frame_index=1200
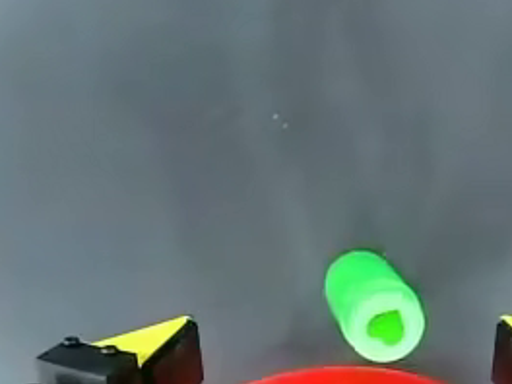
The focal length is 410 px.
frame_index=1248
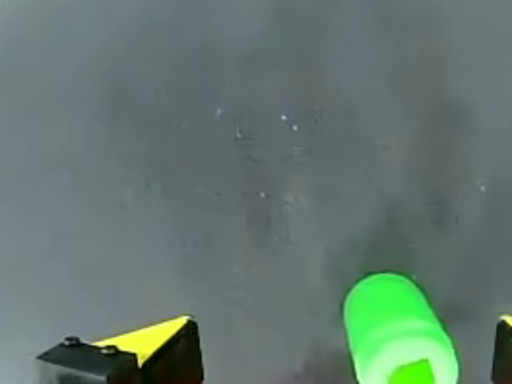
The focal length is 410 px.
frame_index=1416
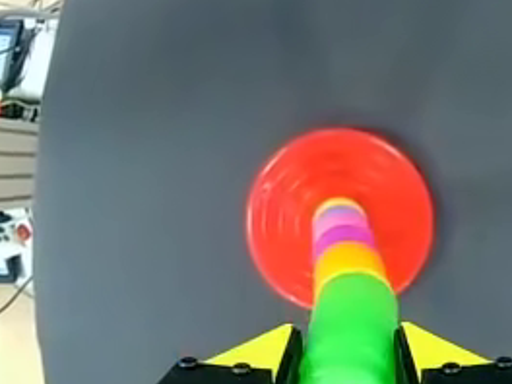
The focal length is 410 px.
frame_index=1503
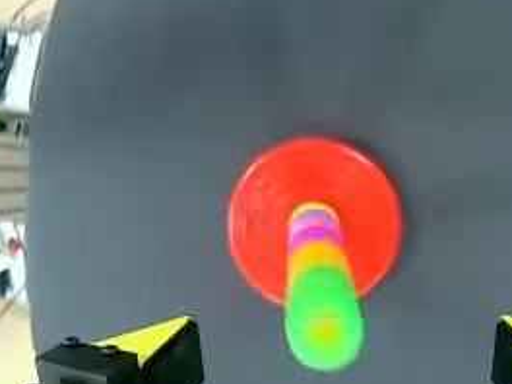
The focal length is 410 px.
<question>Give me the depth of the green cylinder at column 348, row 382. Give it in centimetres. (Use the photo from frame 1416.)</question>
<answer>9.3</answer>
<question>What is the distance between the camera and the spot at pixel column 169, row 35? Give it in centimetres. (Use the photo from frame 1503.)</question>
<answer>42.8</answer>
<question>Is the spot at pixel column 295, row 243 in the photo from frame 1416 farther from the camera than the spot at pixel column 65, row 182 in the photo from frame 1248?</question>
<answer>yep</answer>
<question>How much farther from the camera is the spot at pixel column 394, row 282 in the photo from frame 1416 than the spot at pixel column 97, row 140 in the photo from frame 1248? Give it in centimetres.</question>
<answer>19.3</answer>
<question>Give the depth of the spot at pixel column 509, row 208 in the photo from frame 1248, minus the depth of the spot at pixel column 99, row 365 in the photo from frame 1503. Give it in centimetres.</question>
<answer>3.9</answer>
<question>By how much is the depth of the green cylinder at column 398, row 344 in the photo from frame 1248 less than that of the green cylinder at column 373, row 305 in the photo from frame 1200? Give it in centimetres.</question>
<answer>2.4</answer>
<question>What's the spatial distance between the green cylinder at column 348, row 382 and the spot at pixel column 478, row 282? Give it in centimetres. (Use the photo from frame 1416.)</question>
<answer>32.5</answer>
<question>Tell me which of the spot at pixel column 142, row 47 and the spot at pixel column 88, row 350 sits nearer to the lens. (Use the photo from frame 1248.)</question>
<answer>spot at pixel column 88, row 350</answer>
